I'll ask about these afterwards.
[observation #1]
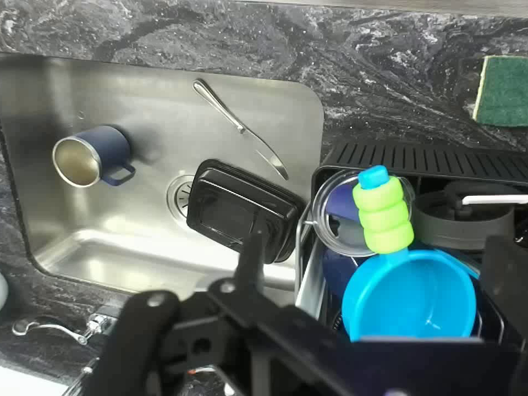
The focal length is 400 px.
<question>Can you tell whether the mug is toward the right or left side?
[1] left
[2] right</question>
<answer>1</answer>
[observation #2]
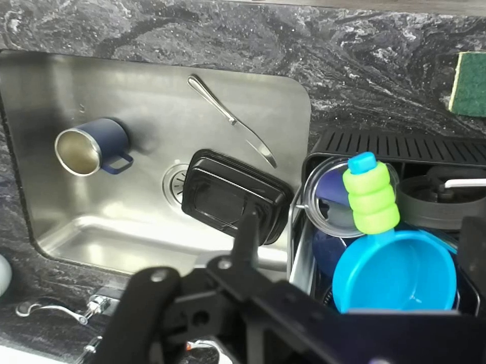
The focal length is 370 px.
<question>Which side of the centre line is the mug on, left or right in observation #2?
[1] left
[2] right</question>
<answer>1</answer>
